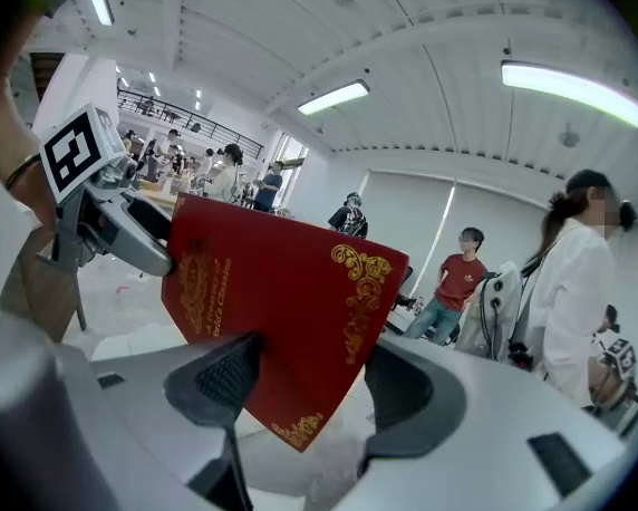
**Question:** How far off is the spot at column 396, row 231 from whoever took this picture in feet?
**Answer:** around 9.2 ft

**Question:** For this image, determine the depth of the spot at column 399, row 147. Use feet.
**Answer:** around 8.3 ft

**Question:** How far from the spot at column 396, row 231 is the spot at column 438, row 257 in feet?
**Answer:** around 2.7 ft

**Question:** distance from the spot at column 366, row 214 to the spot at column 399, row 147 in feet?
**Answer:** around 4.6 ft

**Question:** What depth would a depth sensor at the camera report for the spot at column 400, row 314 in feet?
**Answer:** around 7.8 ft

